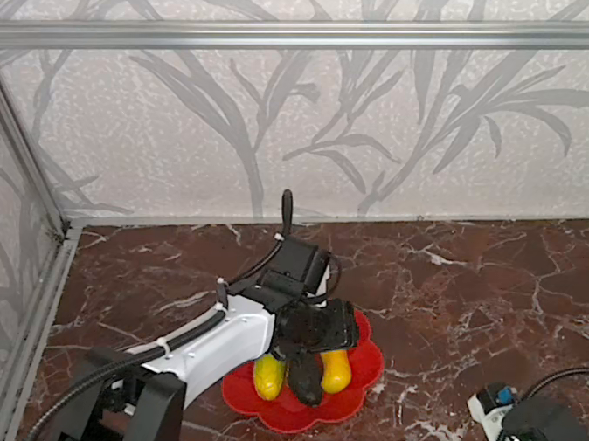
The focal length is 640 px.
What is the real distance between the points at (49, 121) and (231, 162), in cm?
31.2
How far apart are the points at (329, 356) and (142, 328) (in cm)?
32.8
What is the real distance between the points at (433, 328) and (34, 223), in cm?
76.2
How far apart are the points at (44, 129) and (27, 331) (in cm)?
35.2
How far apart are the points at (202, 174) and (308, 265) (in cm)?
49.9
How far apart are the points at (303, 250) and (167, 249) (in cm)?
50.6
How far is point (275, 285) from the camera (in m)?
0.777
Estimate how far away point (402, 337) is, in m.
1.073
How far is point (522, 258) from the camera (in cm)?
119.3
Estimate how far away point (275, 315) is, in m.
0.702
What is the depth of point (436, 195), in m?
1.238
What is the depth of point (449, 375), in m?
1.032
